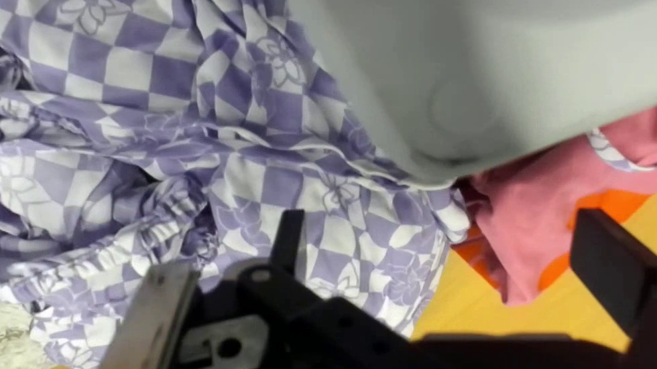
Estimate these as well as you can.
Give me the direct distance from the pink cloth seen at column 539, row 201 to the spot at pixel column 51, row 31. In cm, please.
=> The pink cloth seen at column 539, row 201 and the spot at pixel column 51, row 31 sit about 20.0 centimeters from each other.
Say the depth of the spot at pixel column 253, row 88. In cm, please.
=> From the lens, the spot at pixel column 253, row 88 is about 17.7 centimeters away.
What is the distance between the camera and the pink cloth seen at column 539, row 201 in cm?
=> The distance from the camera to the pink cloth seen at column 539, row 201 comes out to 20.5 centimeters.
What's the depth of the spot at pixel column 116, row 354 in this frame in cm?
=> The spot at pixel column 116, row 354 appears at a camera distance of 9.0 centimeters.
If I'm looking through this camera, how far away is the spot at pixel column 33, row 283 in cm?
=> The spot at pixel column 33, row 283 lies at roughly 19.9 centimeters from the camera.
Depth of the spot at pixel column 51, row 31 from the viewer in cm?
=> The spot at pixel column 51, row 31 appears at a camera distance of 18.1 centimeters.
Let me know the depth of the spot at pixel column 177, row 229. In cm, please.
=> The estimated depth of the spot at pixel column 177, row 229 from the camera is 19.4 centimeters.
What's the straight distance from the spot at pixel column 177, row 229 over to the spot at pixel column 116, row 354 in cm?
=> The segment joining the spot at pixel column 177, row 229 and the spot at pixel column 116, row 354 has a length of 10.7 centimeters.
